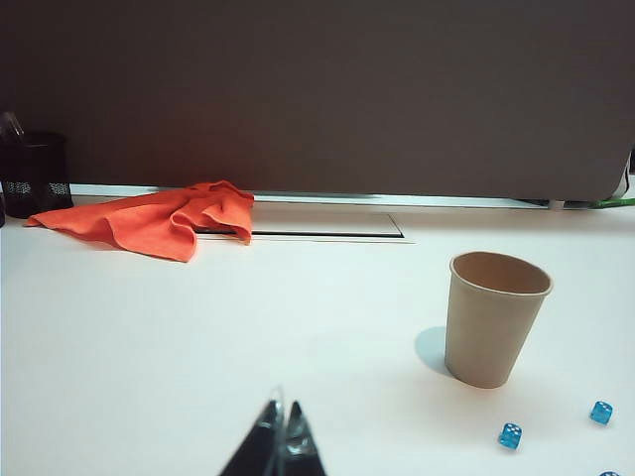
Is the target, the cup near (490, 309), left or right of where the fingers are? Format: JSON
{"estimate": "right"}
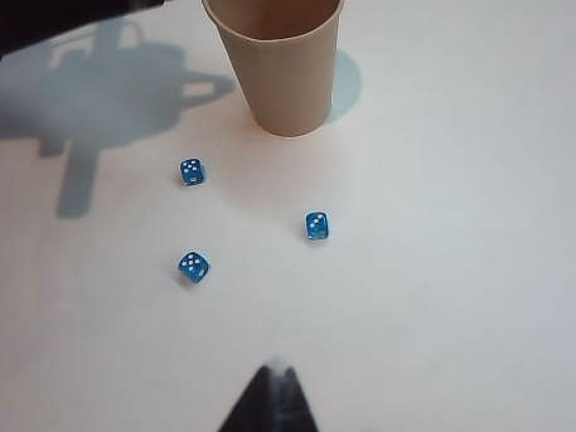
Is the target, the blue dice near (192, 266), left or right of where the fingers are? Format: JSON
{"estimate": "left"}
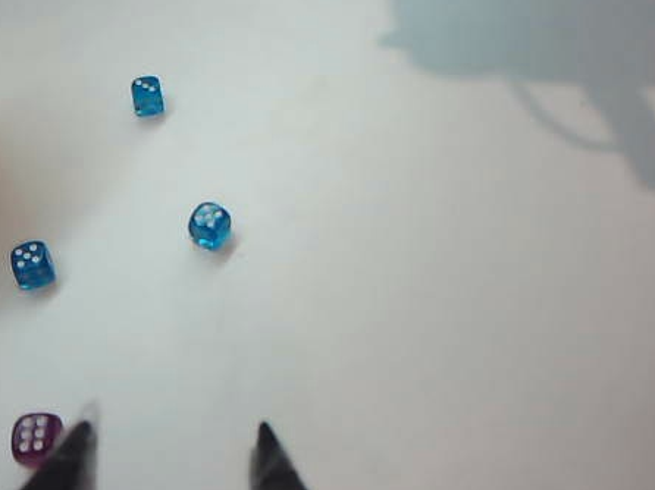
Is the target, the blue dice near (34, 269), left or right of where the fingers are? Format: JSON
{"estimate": "left"}
